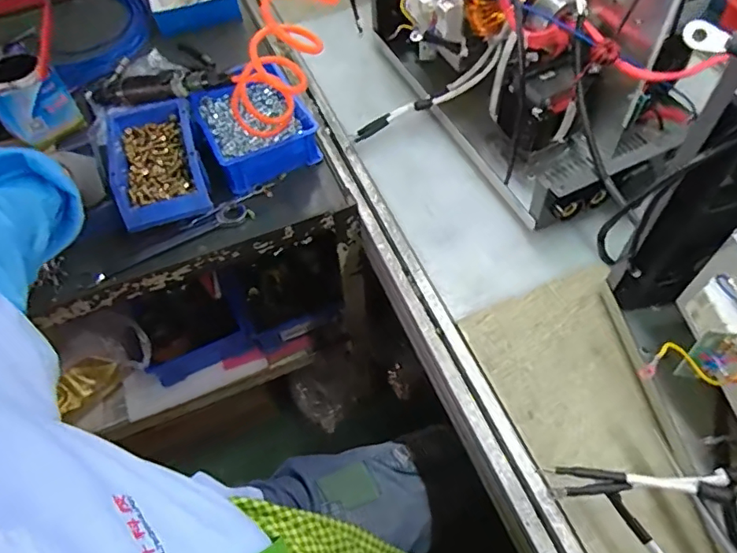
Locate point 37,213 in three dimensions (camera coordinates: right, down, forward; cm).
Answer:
(-32.7, -6.3, 51.5)

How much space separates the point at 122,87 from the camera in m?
0.822

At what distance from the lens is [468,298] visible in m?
0.658

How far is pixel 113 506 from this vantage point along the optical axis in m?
0.263

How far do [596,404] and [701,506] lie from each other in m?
0.128

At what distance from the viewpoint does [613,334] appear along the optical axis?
2.001 ft

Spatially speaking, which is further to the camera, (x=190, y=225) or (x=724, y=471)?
(x=190, y=225)

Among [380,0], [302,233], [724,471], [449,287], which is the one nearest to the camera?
[724,471]

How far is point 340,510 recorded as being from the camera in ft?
2.116

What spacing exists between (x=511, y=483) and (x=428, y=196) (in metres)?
0.397

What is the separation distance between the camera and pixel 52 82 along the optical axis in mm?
782

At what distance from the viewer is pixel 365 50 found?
0.949 m

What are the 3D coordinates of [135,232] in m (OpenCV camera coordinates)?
(-0.312, -0.058, 0.697)

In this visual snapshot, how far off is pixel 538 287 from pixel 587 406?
0.156 metres

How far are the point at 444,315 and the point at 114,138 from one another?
53.7 centimetres

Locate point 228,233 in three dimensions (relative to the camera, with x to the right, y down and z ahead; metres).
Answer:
(-0.193, -0.059, 0.721)

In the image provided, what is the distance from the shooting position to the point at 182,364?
3.300 feet

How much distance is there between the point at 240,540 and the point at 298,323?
2.395ft

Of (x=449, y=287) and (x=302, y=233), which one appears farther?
(x=302, y=233)

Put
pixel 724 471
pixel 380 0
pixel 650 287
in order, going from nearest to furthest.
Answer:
pixel 724 471 < pixel 650 287 < pixel 380 0

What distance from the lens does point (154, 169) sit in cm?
73.6

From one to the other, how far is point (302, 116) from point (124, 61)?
369 mm

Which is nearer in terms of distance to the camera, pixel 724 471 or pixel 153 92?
pixel 724 471
